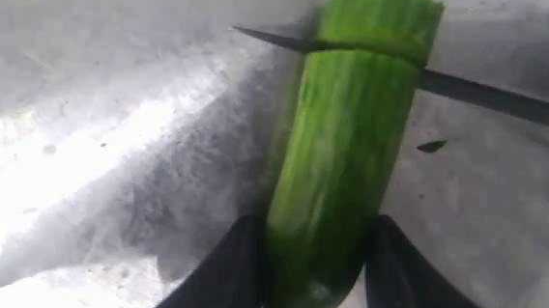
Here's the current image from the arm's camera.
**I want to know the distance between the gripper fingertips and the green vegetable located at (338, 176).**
About 0.030 m

